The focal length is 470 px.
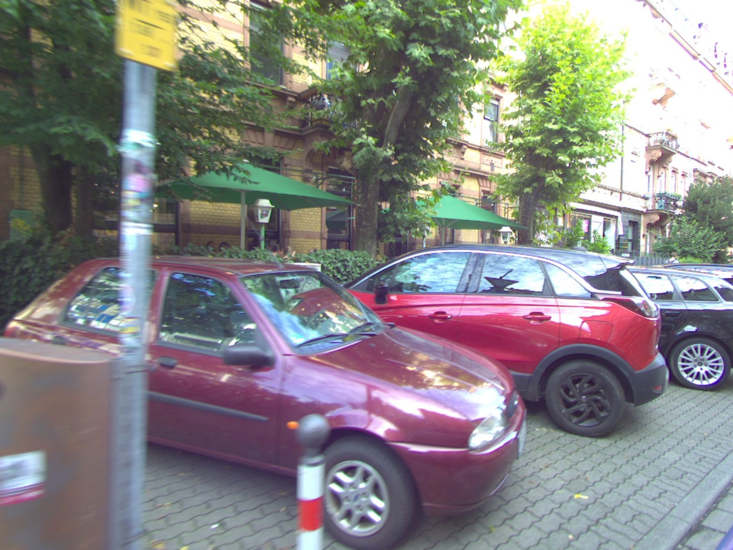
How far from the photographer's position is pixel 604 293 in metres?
4.00

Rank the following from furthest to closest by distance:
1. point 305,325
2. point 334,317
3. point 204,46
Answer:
1. point 305,325
2. point 334,317
3. point 204,46

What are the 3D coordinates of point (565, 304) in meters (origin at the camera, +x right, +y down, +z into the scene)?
(1.74, 0.24, 4.06)

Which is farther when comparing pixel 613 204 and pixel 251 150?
pixel 613 204

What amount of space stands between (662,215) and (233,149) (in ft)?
98.9

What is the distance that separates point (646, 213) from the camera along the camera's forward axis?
27510 mm

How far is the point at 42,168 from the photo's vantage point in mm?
6426

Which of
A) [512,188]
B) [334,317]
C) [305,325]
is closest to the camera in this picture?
[334,317]

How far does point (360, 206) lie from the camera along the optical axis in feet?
34.8

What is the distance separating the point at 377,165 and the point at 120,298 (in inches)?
278

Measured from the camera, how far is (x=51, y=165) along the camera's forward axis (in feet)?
21.1

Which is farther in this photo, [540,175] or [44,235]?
[540,175]

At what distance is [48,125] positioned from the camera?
164 inches

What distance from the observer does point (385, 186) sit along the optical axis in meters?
10.7

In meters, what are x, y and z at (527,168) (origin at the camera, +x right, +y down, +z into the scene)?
(4.99, -3.16, 14.36)

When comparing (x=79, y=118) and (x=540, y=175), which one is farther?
(x=540, y=175)

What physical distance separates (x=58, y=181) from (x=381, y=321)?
524 centimetres

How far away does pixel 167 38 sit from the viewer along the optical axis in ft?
4.05

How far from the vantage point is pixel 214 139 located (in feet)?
15.3

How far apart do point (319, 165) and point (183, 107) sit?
479 inches

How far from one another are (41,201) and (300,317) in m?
4.84

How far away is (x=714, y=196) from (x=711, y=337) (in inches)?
1034

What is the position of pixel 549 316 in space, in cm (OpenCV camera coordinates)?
(160, 35, 406)
